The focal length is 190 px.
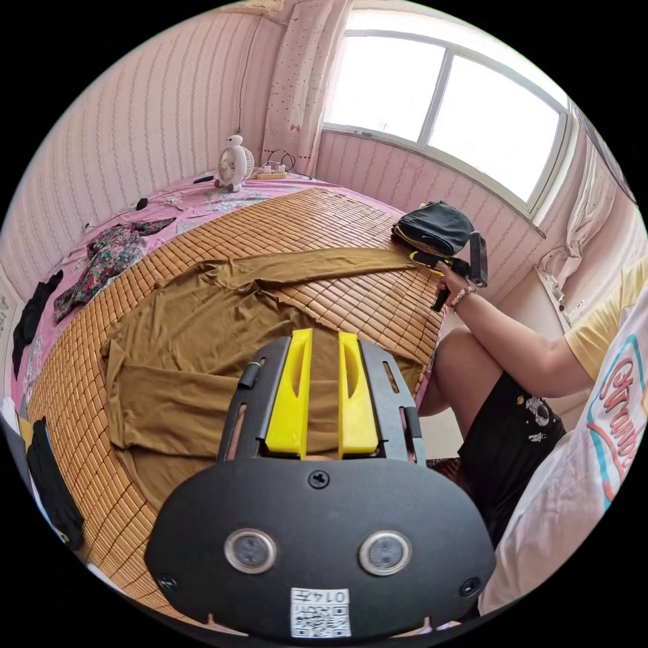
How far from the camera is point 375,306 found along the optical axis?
1.315 feet

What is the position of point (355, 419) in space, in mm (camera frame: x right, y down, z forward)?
(12, 35, 70)

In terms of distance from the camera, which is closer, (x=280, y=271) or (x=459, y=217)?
(x=280, y=271)

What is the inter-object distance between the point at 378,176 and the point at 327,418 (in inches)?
63.73

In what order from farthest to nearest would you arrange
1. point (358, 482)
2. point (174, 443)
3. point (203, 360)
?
1. point (203, 360)
2. point (174, 443)
3. point (358, 482)

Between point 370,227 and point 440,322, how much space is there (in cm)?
44.6

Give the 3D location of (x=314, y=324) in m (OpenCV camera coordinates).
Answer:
(-0.021, -0.011, 0.345)

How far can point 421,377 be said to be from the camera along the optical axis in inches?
12.65

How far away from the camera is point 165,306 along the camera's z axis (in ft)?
1.035

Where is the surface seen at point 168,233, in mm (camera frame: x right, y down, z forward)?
(-557, -344, 478)

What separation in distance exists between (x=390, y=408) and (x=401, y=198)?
1585 millimetres

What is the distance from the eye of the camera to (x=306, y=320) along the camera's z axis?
1.136 feet

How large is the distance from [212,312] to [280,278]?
0.164 m

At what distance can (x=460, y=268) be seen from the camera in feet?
1.088

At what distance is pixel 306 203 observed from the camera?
0.693m

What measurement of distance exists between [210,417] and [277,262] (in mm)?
363

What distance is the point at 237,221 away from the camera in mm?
541

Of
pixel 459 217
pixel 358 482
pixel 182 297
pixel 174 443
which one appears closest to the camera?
pixel 358 482

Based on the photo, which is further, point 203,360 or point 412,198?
point 412,198

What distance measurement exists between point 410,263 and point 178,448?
68.5cm

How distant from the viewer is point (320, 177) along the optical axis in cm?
135.5

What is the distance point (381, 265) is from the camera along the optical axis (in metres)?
0.485

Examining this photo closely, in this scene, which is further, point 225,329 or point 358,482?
point 225,329
